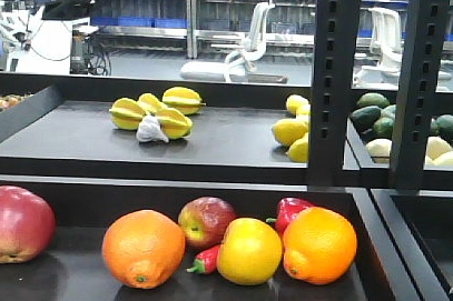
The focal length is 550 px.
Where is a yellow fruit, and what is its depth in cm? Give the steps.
Position in the image: (250, 247)
Endpoints: (240, 284), (261, 221)
Size in the image = √((261 - 240)² + (284 - 221)²) = 66 px
True size ≈ 7.8 cm
Distance from the camera = focal length × true size / size in the image = 550 × 7.8 / 66 = 65.0 cm
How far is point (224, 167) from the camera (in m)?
0.90
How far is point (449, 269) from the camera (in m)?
0.75
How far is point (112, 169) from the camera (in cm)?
89.3
